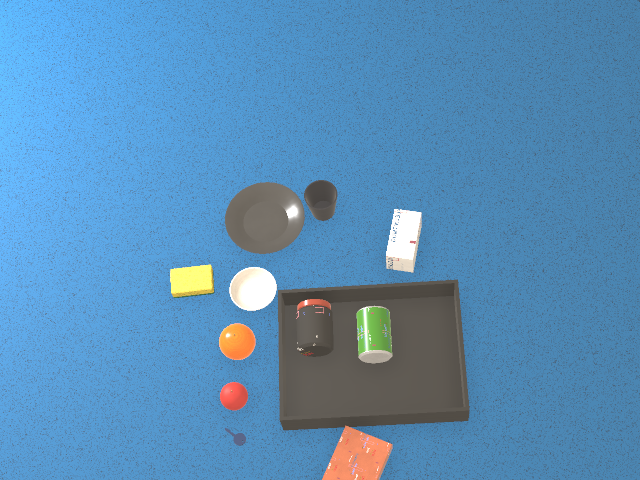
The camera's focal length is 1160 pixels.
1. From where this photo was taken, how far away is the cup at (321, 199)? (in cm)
Roughly 275cm
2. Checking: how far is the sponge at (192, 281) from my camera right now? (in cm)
Roughly 266cm
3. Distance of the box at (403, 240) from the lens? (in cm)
Roughly 262cm
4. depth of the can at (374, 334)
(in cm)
Roughly 252cm
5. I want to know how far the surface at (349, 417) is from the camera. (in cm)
Roughly 245cm
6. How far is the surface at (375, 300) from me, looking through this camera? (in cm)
Roughly 263cm
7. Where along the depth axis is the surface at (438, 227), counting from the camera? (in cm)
Roughly 270cm
